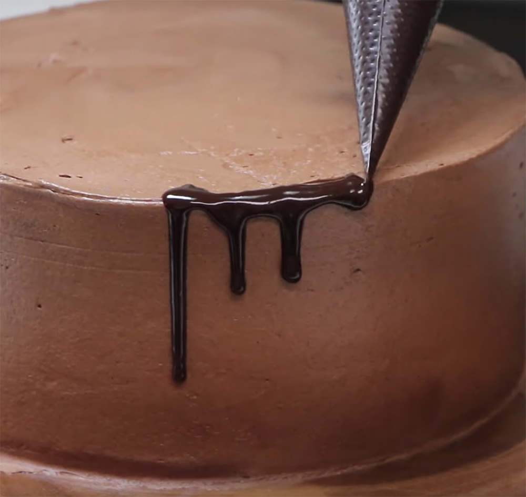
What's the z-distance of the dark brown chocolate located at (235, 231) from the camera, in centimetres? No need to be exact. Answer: 45
